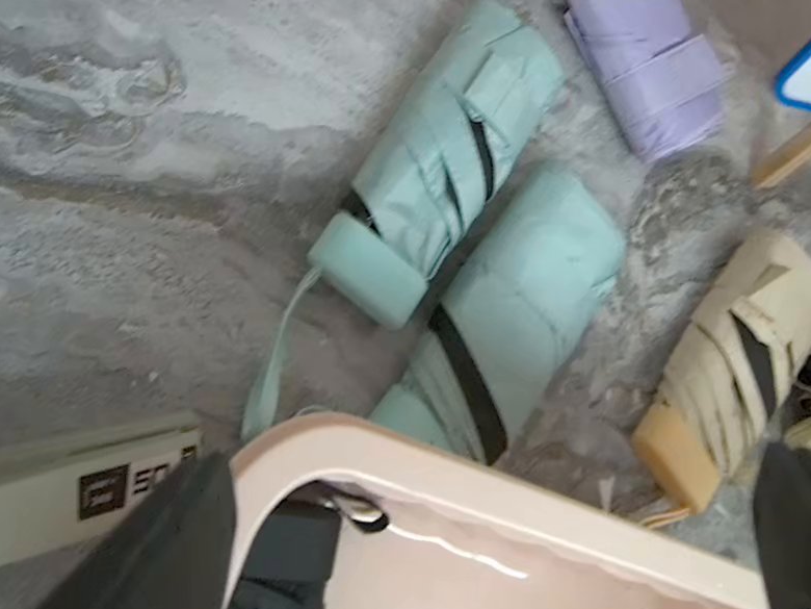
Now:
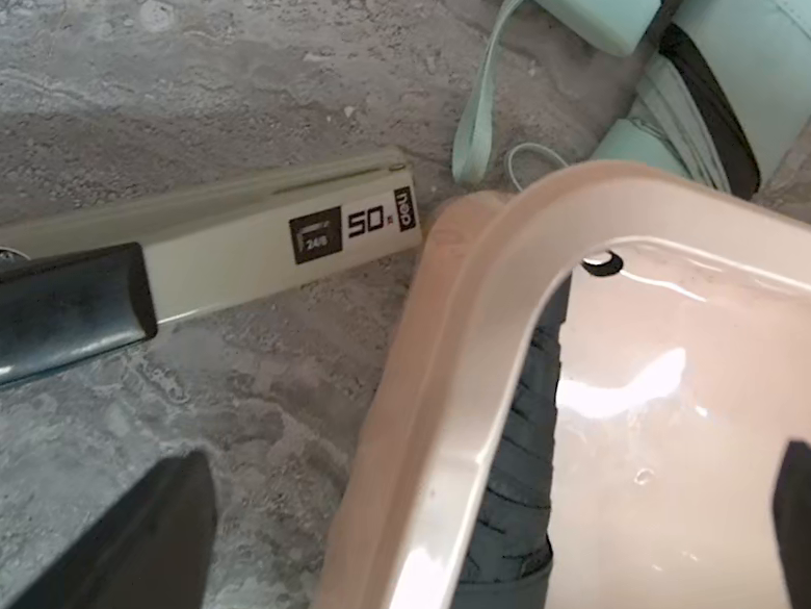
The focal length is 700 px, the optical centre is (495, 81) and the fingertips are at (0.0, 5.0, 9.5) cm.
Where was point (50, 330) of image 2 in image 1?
out of view
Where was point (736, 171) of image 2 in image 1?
[486, 430]
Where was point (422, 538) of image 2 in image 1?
out of view
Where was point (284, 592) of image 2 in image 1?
out of view
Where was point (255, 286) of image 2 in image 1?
[34, 543]
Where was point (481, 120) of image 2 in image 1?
[269, 384]
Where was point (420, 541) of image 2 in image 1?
out of view
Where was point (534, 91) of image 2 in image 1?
[324, 358]
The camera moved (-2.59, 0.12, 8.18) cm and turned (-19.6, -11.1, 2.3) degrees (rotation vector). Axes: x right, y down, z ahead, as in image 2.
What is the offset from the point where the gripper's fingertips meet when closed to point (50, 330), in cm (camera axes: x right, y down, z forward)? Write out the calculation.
In image 1: out of view, so can't triangulate
Depth by eye ≈ 17.7 cm
Right of the camera ≈ -11.3 cm
Down from the camera ≈ 5.9 cm
From the fingertips = (right, down, depth) - fingertips = (-11.3, 5.9, 17.7) - (0.0, 5.0, 9.5) = (-11.3, 0.9, 8.2) cm
Between the fingers? no
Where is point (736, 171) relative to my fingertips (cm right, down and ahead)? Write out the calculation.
In image 1: (486, 430)
Lens distortion: small
Corrected for the turn = (486, 430) rotated by (19.6, 11.1, -2.3) degrees = (627, 166)
Disparity in x = 627 - 736 = -109 px
Pixels from centre = 627 - 495 = 132 px
Depth = (focal length · move right - pixels from centre · move ahead) / disparity = (700 · (-2.59) - 132 · 8.18) / (-109) = (-1813 - 1079.76) / (-109) = -2892.76 / (-109) = 26.5 cm
Right of the camera ≈ 9.1 cm
Down from the camera ≈ 3.2 cm
From the fingertips = (right, down, depth) - fingertips = (9.1, 3.2, 26.5) - (0.0, 5.0, 9.5) = (9.1, -1.8, 17.0) cm
Between the fingers? no
